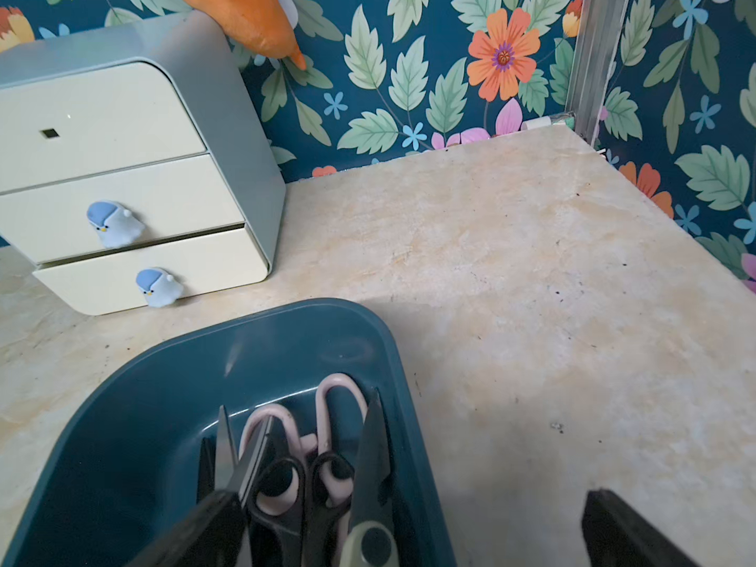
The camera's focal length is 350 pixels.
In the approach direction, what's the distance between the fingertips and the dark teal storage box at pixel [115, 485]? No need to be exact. 6 cm
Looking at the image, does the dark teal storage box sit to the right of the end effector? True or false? false
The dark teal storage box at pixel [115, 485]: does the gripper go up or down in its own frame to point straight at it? down
